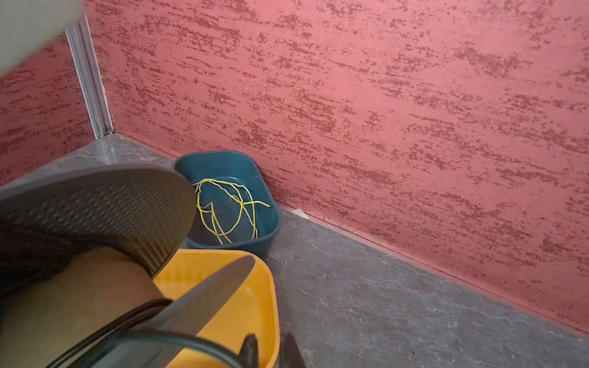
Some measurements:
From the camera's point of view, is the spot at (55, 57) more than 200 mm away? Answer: yes
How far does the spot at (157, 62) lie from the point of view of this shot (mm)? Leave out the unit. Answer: 542
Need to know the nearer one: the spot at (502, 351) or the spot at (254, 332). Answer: spot at (254, 332)
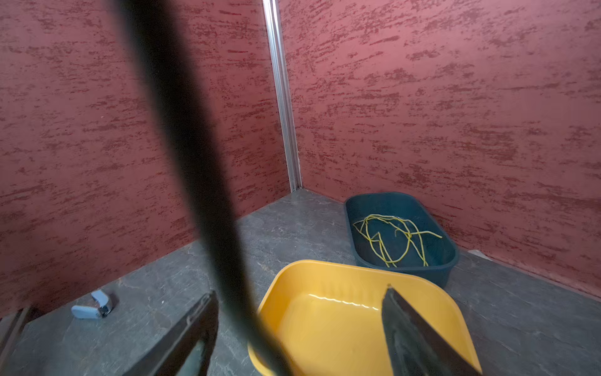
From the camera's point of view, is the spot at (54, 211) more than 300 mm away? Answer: yes
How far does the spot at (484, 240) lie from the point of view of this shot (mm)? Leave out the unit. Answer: 414
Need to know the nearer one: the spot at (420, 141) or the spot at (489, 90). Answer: spot at (489, 90)
